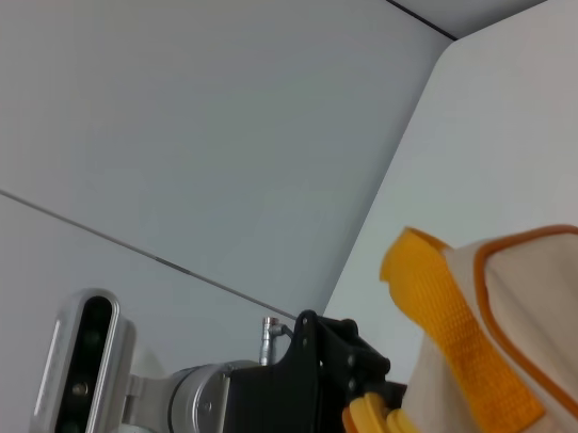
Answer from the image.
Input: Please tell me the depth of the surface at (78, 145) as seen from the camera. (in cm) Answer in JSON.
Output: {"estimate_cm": 72.1}
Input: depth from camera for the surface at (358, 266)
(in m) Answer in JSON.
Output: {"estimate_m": 0.749}
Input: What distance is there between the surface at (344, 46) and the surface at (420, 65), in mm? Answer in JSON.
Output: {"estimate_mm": 103}
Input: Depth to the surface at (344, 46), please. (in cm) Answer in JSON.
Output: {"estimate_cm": 80.9}
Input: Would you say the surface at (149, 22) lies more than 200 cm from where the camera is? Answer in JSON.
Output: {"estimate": false}
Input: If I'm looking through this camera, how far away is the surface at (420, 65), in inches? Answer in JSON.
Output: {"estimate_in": 32.7}
